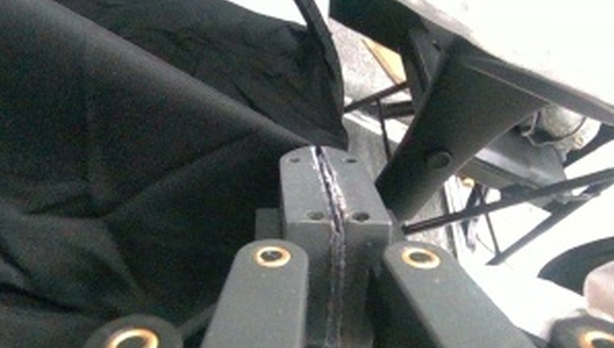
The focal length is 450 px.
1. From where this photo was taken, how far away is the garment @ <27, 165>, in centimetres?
about 15.4 cm
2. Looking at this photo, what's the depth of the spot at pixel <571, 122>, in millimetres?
about 885 mm
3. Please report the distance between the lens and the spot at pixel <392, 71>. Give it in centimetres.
about 157.1 cm
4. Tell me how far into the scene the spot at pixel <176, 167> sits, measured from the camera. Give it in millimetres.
about 157 mm
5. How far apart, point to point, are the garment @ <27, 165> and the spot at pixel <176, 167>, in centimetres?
about 5.4 cm
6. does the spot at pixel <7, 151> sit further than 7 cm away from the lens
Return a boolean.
true
